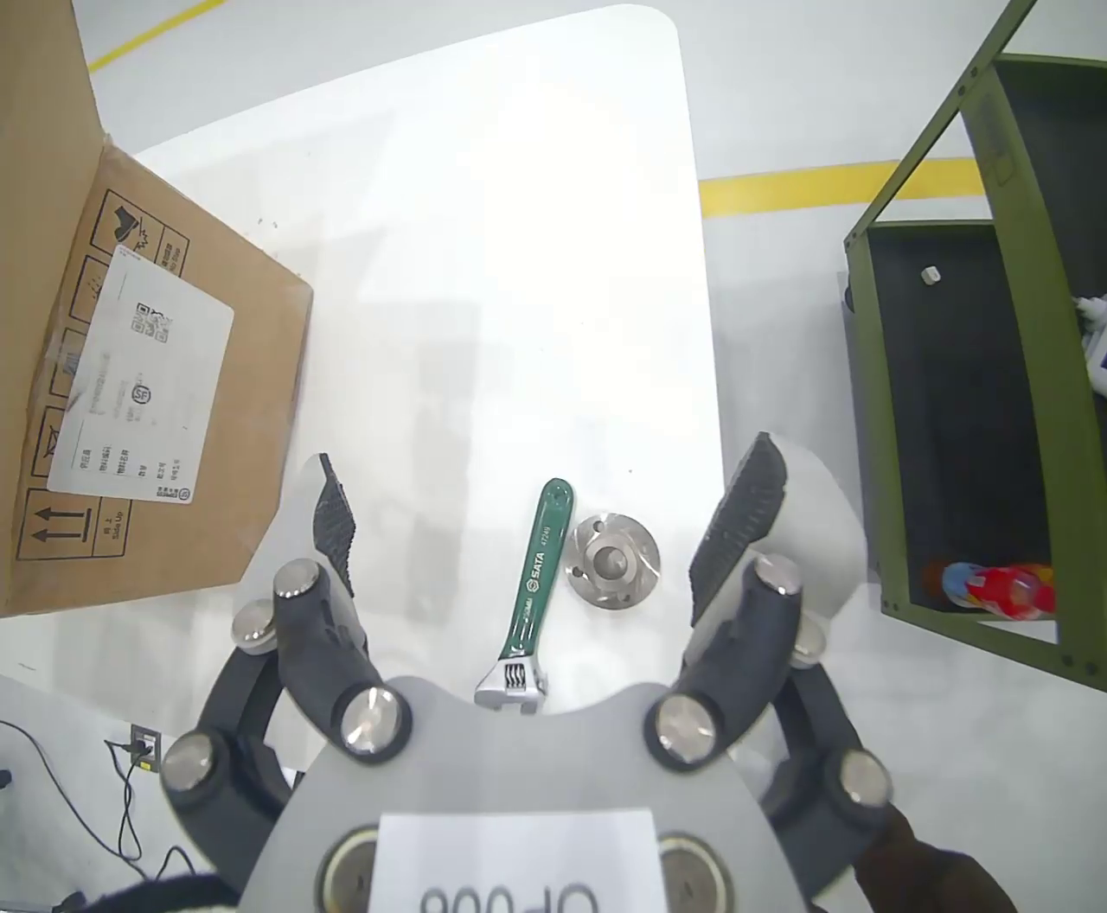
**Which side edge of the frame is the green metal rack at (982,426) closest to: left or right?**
right

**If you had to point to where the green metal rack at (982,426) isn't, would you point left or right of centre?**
left

